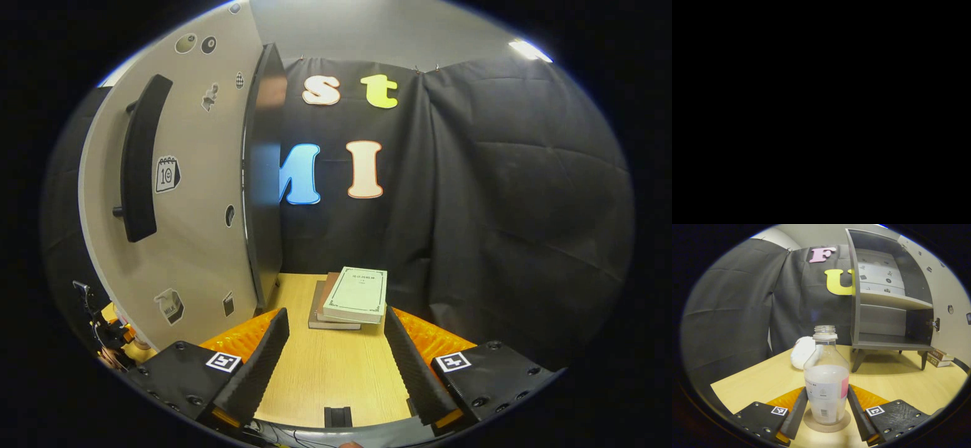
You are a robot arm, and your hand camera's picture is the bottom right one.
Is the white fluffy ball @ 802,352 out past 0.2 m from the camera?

yes

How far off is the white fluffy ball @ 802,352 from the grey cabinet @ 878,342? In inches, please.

12 in

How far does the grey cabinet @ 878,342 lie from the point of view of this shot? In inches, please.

13 in

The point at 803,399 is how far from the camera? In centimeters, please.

10 cm

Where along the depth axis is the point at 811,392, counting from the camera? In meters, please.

0.11 m

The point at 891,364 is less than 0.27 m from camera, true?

no

